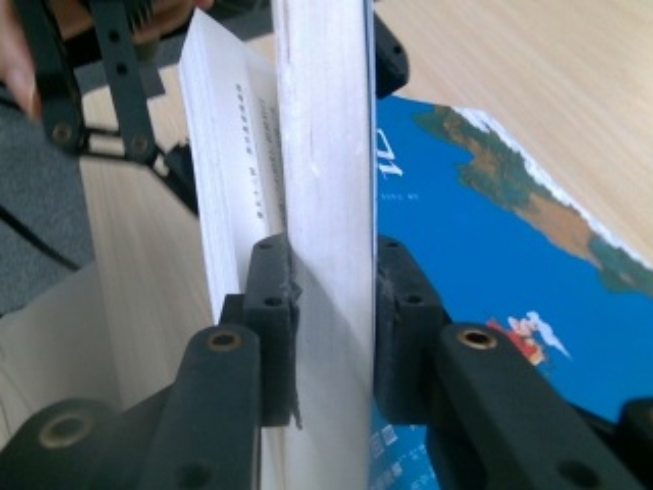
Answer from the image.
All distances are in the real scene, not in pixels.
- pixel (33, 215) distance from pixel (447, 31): 114 centimeters
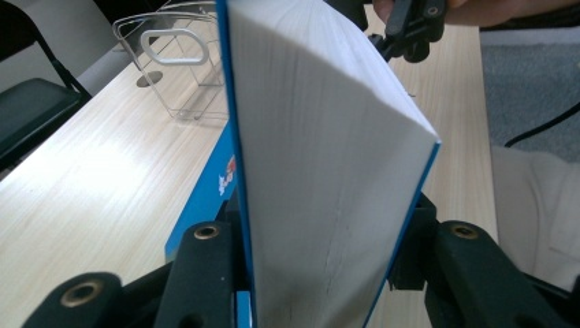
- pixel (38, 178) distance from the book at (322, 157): 49 centimeters
